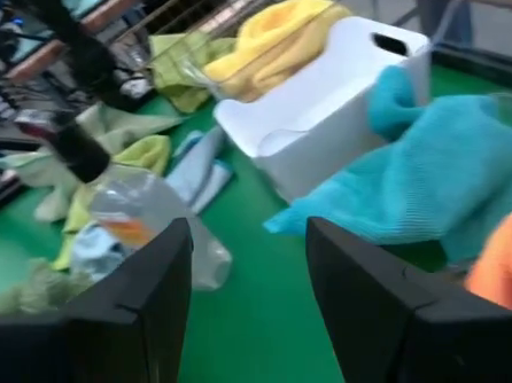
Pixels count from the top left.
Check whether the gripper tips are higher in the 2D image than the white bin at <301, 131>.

No

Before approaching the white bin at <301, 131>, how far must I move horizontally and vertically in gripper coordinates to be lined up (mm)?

68 millimeters right; 24 millimeters down

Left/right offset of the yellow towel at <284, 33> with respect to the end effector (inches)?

2.9 inches right

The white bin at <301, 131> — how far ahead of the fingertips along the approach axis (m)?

About 0.228 meters

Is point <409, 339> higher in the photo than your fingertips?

No

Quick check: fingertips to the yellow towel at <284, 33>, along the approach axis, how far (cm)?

About 37.7 centimeters

